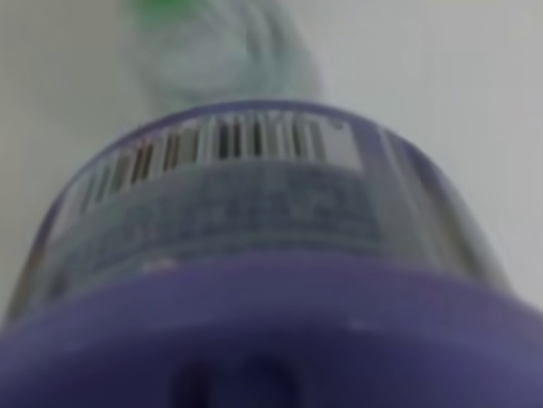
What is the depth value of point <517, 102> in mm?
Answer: 383 millimeters
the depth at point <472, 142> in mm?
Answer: 387 millimeters
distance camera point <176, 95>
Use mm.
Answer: 402 millimeters
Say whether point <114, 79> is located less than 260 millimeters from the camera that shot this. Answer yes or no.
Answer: No
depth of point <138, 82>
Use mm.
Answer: 406 millimeters
